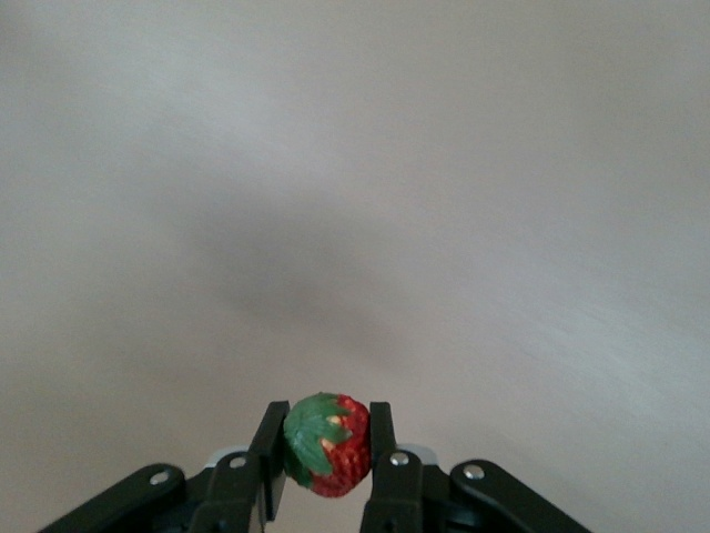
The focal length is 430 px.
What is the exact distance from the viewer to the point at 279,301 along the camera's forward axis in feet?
1.045

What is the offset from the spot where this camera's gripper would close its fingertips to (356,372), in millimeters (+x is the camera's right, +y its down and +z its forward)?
(10, 15, 144)

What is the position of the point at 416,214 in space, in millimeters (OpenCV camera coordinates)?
(42, -38, 304)

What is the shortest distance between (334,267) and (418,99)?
0.134 m

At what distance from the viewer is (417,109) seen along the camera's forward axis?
30.6 centimetres

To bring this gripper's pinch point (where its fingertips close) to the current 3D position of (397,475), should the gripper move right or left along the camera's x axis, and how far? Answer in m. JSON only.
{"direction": "right", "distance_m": 0.021}

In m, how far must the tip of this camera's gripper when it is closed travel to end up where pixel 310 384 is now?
0.154

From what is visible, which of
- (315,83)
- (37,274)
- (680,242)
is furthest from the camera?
(37,274)

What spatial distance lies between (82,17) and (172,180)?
162mm

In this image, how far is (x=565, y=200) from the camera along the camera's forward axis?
0.288m

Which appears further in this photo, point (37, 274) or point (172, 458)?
point (37, 274)

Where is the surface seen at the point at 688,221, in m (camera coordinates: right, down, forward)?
(0.214, -0.030, 0.276)

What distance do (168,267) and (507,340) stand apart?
258 mm

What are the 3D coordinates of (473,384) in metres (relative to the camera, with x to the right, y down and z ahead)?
(0.080, 0.080, 0.295)

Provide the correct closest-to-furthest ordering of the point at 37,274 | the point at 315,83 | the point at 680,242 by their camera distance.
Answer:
1. the point at 680,242
2. the point at 315,83
3. the point at 37,274

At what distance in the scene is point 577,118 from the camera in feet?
0.945

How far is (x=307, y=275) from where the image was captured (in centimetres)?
31.6

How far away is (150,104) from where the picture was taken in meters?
0.339

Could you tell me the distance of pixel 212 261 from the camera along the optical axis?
12.90 inches

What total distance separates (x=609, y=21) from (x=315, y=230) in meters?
0.245

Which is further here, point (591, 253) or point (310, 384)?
point (310, 384)

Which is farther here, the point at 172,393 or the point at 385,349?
the point at 172,393

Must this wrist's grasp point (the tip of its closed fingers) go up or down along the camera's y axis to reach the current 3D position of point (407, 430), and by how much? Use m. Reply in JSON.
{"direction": "down", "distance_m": 0.054}

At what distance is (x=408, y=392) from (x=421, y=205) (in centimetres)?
13.2

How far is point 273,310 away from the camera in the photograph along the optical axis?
0.319 metres

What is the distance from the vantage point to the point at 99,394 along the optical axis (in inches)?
13.41

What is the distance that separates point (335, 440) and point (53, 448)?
34.2 centimetres
